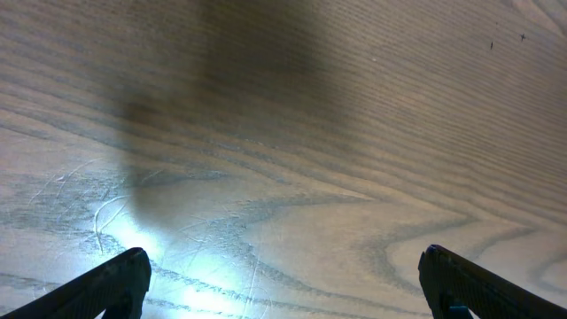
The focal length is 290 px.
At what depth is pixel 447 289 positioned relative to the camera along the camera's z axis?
7.9 cm

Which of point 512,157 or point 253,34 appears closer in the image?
point 253,34

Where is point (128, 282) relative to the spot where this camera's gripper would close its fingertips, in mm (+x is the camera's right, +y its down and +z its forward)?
(-45, 2, -11)

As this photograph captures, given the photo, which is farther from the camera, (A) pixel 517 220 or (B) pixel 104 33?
(A) pixel 517 220

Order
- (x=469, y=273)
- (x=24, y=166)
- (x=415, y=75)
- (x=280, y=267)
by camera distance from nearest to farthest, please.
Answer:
(x=469, y=273) < (x=24, y=166) < (x=280, y=267) < (x=415, y=75)

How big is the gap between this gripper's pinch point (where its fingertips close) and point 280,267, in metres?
0.104

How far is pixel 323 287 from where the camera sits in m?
0.204

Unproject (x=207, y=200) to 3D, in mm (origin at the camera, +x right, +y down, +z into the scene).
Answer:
(-47, 24, 173)

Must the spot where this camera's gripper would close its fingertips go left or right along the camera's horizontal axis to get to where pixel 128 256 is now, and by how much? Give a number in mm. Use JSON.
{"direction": "left", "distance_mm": 45}

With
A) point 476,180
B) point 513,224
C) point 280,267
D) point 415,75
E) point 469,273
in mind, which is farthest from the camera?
point 513,224

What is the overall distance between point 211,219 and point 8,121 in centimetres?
11.1

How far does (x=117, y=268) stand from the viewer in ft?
0.258

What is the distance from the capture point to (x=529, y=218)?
0.270 meters

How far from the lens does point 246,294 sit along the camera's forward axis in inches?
7.33

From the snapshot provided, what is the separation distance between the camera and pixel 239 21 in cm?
17.0

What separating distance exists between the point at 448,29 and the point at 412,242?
0.551 ft

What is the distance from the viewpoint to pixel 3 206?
0.464 ft

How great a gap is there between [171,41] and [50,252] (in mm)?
129

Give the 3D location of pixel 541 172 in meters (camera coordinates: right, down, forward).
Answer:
(0.243, 0.012, 0.271)

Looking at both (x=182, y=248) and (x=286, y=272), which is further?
(x=286, y=272)

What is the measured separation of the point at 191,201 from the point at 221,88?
69 millimetres

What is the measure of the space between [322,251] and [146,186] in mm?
122

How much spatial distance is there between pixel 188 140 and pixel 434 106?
0.183 metres

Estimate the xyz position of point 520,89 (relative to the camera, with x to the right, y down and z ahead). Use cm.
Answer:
(20.7, -6.2, 25.1)

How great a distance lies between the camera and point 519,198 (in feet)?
0.865

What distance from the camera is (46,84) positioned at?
14.2cm

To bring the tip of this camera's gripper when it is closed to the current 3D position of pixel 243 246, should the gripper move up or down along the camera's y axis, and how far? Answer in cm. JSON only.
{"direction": "down", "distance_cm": 2.1}
